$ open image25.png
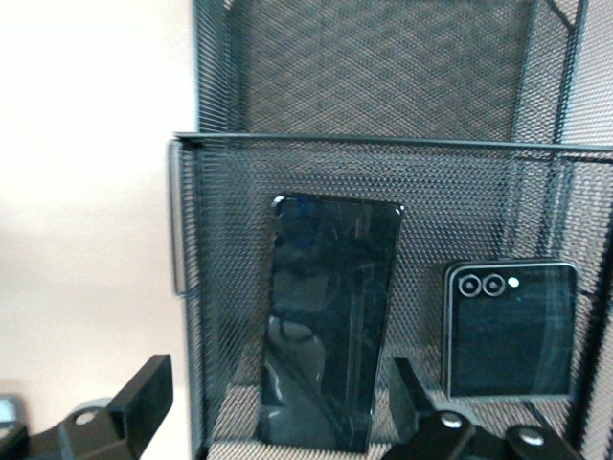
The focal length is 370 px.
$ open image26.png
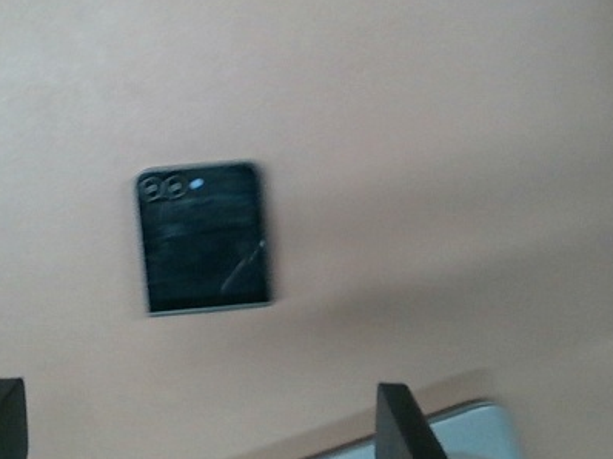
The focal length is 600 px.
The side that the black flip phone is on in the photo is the left.
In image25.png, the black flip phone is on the right.
